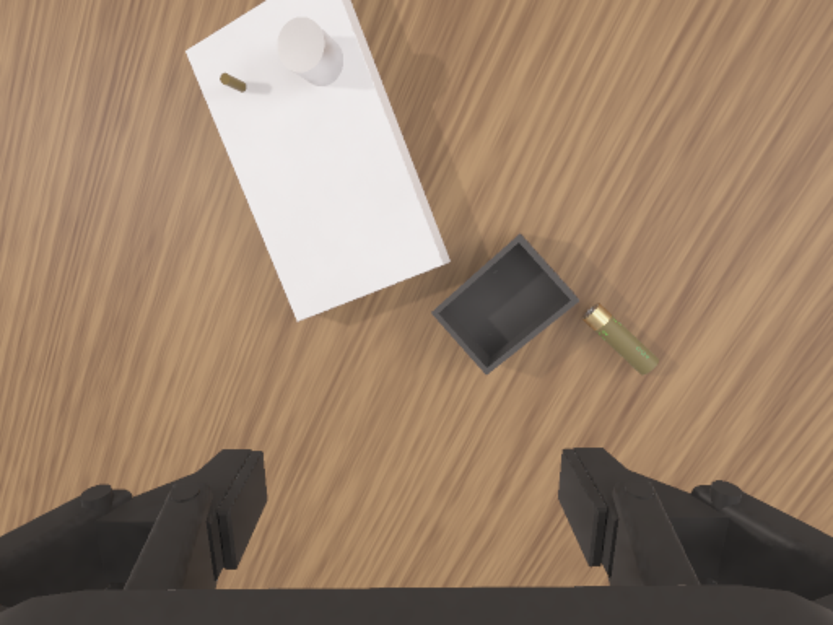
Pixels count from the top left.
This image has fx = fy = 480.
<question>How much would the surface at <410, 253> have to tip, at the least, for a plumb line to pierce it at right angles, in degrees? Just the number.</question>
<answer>0</answer>
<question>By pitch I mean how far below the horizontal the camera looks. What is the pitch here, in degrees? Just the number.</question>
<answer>73</answer>
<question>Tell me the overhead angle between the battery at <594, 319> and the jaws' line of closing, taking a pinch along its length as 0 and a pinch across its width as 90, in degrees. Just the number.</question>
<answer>43</answer>
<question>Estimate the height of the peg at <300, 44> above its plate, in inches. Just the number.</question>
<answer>1.1</answer>
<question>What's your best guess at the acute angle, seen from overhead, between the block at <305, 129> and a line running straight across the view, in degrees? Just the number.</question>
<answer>68</answer>
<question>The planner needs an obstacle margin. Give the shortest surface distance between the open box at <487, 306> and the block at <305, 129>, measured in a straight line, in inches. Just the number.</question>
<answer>0.7</answer>
